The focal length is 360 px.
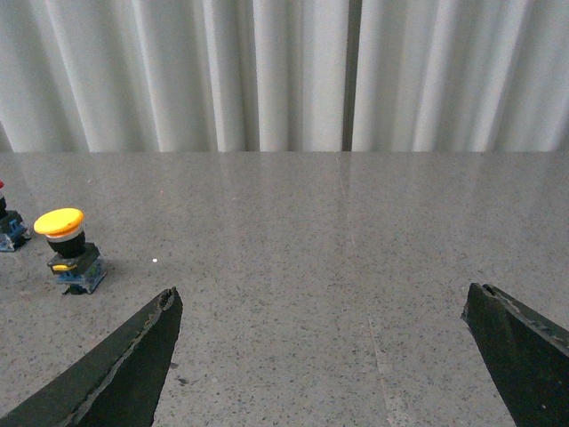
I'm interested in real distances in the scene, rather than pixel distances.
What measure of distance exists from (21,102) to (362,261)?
68.4 cm

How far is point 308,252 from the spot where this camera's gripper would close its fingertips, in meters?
0.286

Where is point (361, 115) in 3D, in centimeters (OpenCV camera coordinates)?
(13.9, -18.7, 64.4)

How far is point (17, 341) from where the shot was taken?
0.284 meters

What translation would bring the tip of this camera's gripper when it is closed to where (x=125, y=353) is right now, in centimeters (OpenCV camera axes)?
(-4.0, 0.5, -2.9)

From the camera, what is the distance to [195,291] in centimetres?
33.4

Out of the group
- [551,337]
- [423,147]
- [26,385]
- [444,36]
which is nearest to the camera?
[551,337]

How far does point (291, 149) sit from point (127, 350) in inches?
25.70

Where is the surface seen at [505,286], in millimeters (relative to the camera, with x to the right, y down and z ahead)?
(210, 66, 334)

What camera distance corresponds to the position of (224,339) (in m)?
0.284

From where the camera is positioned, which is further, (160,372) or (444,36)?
(444,36)

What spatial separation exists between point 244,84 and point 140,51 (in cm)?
18.7

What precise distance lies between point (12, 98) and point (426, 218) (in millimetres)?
740

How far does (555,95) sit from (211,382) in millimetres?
724

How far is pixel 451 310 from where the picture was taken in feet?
1.012

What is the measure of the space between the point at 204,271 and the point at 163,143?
411 mm

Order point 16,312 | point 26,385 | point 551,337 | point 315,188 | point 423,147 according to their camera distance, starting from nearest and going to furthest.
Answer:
1. point 551,337
2. point 26,385
3. point 16,312
4. point 315,188
5. point 423,147

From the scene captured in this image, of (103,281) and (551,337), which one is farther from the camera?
(103,281)

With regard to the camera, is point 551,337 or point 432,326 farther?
point 432,326

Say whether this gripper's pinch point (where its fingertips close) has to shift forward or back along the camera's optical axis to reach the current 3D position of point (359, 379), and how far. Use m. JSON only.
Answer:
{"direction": "forward", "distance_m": 0.152}

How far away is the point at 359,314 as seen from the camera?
0.305m

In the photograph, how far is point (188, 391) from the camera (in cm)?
24.6

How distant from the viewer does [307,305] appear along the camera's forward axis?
31.6cm

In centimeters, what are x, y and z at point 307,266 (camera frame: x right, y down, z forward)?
(2.3, 5.0, 36.4)

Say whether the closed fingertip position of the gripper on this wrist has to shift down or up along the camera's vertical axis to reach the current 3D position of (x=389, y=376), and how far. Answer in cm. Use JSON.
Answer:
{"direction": "down", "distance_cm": 9.2}

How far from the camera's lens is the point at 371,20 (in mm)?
565

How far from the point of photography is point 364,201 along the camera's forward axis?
486 mm
